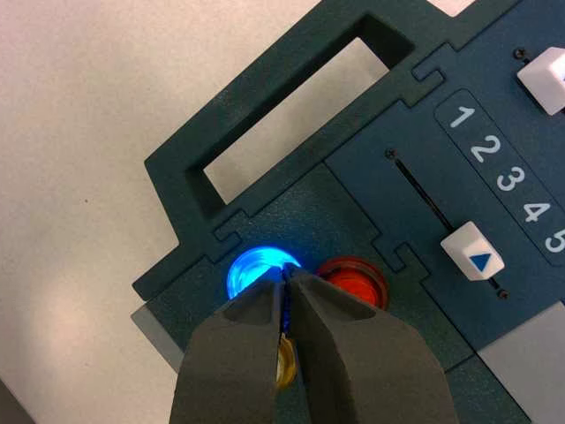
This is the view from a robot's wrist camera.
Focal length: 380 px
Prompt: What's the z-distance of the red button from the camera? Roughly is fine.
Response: about 15 centimeters

